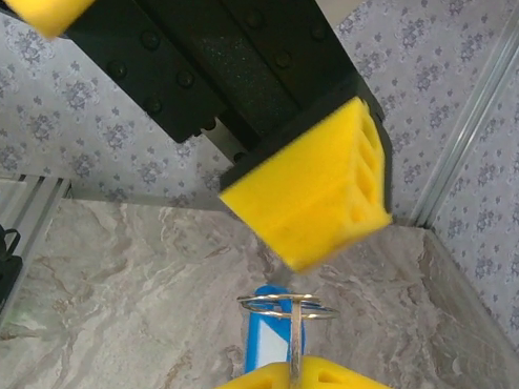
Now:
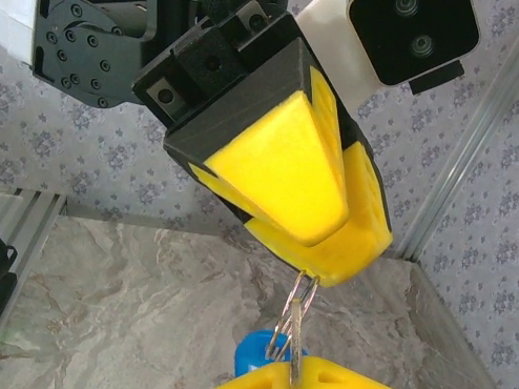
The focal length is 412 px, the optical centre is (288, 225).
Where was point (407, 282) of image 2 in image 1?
[420, 249]
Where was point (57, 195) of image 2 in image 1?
[60, 178]
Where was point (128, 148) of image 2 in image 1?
[126, 127]
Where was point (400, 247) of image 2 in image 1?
[413, 214]
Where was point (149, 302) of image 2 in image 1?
[154, 279]
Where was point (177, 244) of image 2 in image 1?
[181, 221]
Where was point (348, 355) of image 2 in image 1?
[358, 324]
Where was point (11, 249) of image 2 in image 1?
[13, 233]
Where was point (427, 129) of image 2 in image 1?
[434, 88]
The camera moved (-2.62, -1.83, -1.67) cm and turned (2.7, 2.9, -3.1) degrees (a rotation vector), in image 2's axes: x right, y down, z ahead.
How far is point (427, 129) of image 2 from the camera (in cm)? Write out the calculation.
In image 1: (434, 88)
Lens distortion: small
Without the rotation = (434, 88) rotated by (-2.7, -2.9, 3.1) degrees = (416, 119)
Disparity in x = 416 - 427 = -11 px
Pixels from centre = 416 - 288 = 128 px
Depth = (focal length · move right - pixels from centre · move ahead) / disparity = (412 · (-2.62) - 128 · (-1.67)) / (-11) = (-1079.44 - (-213.76)) / (-11) = -865.68 / (-11) = 78.7 cm
